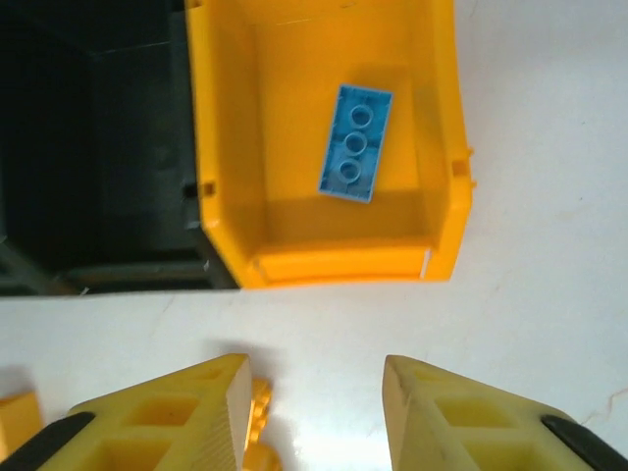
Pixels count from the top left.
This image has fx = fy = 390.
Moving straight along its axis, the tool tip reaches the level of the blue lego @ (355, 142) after 15.8cm.
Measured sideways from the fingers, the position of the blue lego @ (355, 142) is 2.3cm right.
